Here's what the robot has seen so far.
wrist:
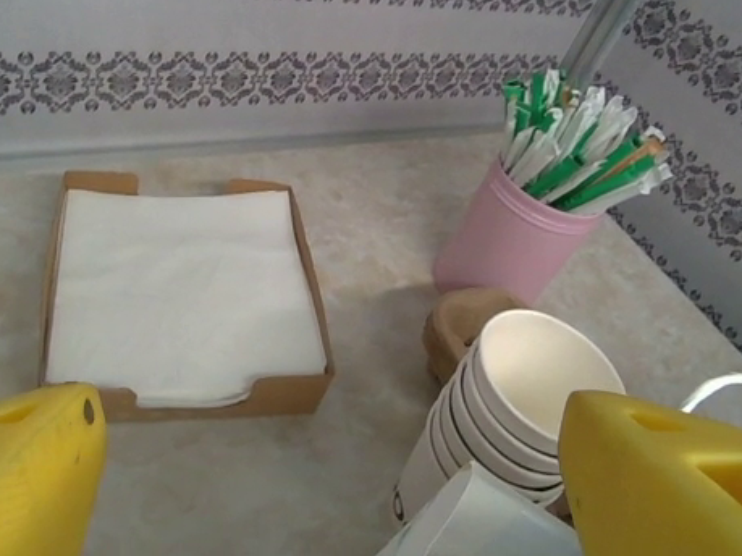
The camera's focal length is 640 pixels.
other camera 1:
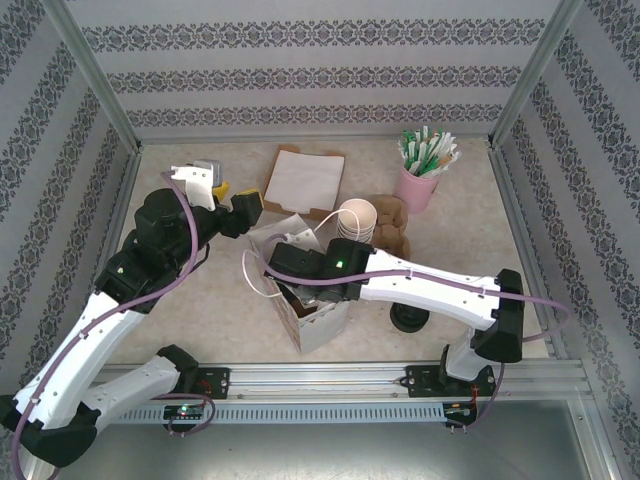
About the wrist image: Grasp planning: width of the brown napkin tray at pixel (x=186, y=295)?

217 millimeters

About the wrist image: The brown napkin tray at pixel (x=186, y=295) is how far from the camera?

508 millimeters

